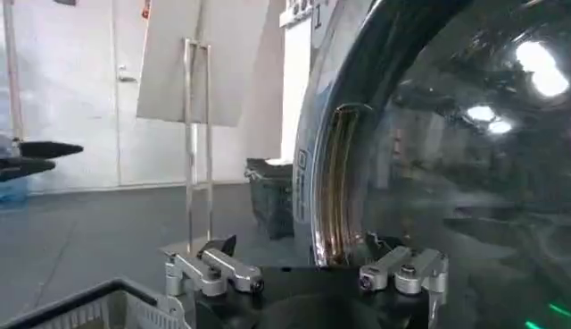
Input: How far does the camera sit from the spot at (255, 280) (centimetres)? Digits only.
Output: 12.8
